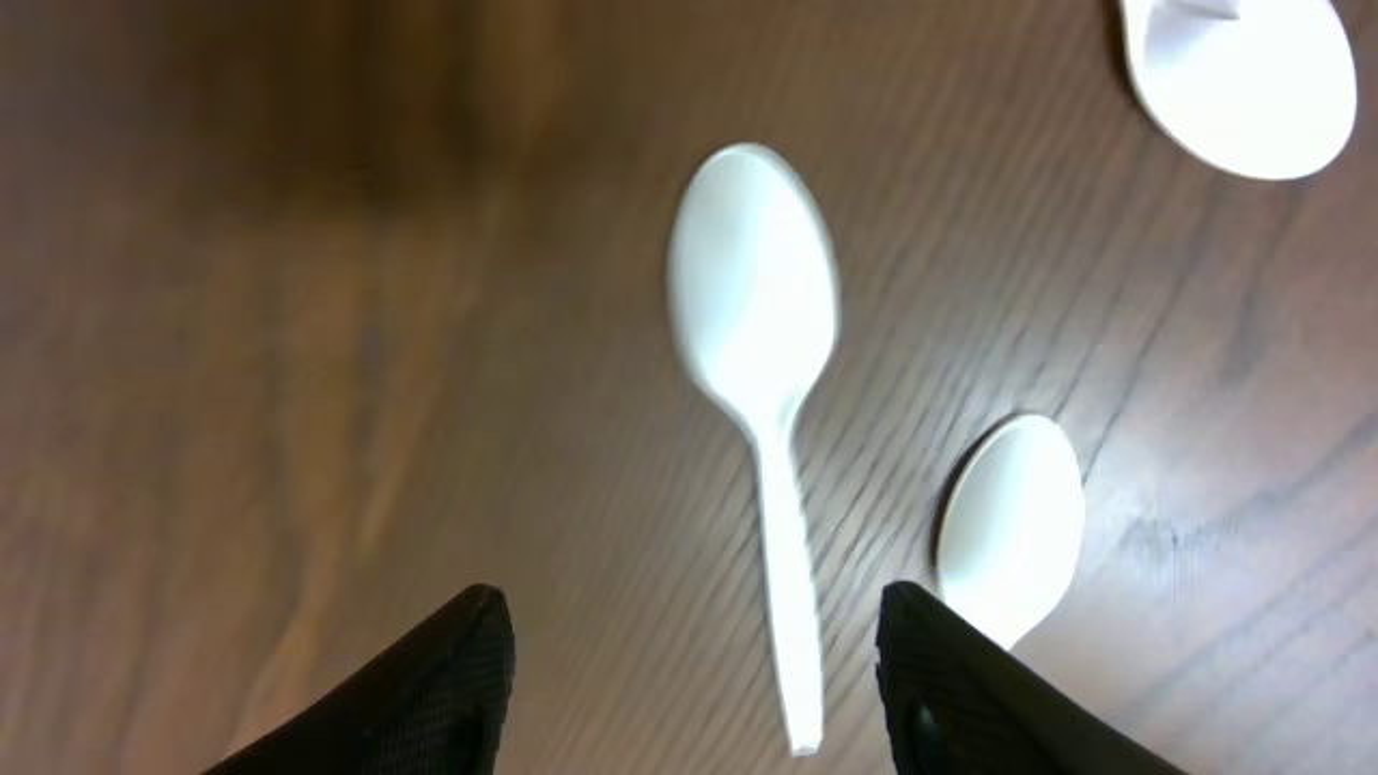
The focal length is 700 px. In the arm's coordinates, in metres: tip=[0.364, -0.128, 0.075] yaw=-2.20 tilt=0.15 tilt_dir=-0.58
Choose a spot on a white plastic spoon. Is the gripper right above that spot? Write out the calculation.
White plastic spoon: pixel (1017, 502)
Going straight down, the gripper lands at: (687, 427)
Gap right in the picture ≈ 0.086 m
Gap up in the picture ≈ -0.019 m
Picture right, in the arm's axes = (cos(yaw), sin(yaw)) = (cos(-2.20), sin(-2.20)) = (-0.589, -0.808)
Picture up, in the arm's axes = (-sin(yaw), cos(yaw)) = (0.808, -0.589)
Move = gap right · picture right + gap up · picture up = 0.086 · (-0.589, -0.808) + (-0.019) · (0.808, -0.589) = (-0.066, -0.058) m
Goal = tip + move = (0.364, -0.128) + (-0.066, -0.058) = (0.298, -0.186) m
Distance to move = √((-0.066)² + (-0.058)²) = 0.088 m
Lined up (within 0.02 m)? 0.088 ≥ 0.02, so no
